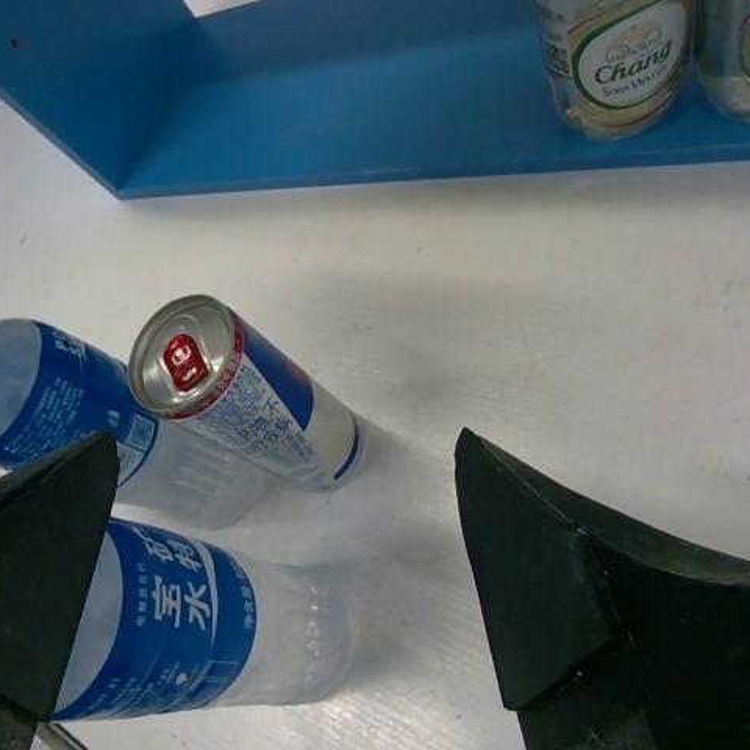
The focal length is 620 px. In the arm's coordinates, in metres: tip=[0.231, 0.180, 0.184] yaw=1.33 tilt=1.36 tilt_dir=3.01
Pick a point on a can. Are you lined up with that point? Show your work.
Can: at (207, 374)
Spot straight below the gripper: (479, 559)
Error right in the picture ≈ -0.062 m
Error up in the picture ≈ 0.054 m
Picture right, in the arm's axes = (cos(yaw), sin(yaw)) = (cos(1.33), sin(1.33)) = (0.238, 0.971)
Picture up, in the arm's axes = (-sin(yaw), cos(yaw)) = (-0.971, 0.238)
Move = error right × picture right + error up × picture up = -0.062 × (0.238, 0.971) + 0.054 × (-0.971, 0.238) = (-0.067, -0.047) m
Target = tip + move = (0.231, 0.180) + (-0.067, -0.047) = (0.164, 0.133) m
Length of the move = √((-0.067)² + (-0.047)²) = 0.082 m
Lined up (within 0.02 m)? 0.082 ≥ 0.02, so no
